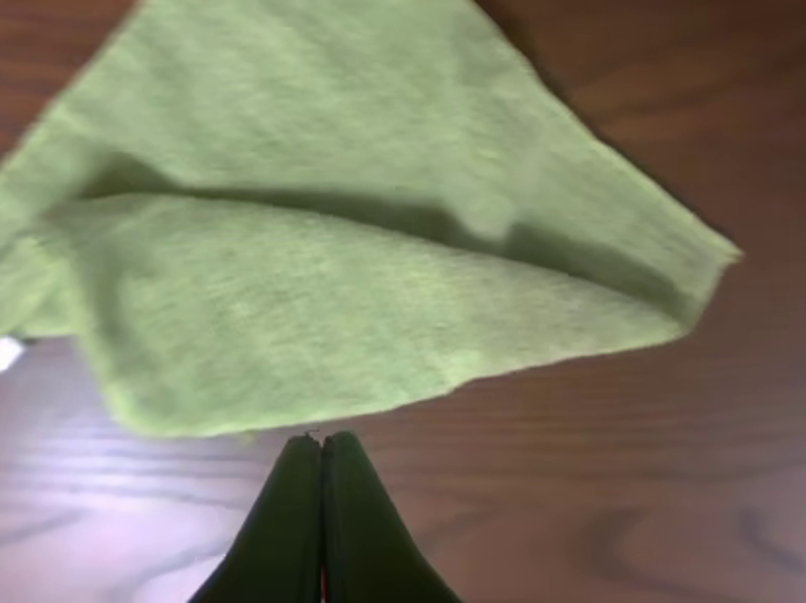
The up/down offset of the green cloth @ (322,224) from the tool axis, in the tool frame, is 3 centimetres down.
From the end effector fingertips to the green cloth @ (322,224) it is 19 centimetres.
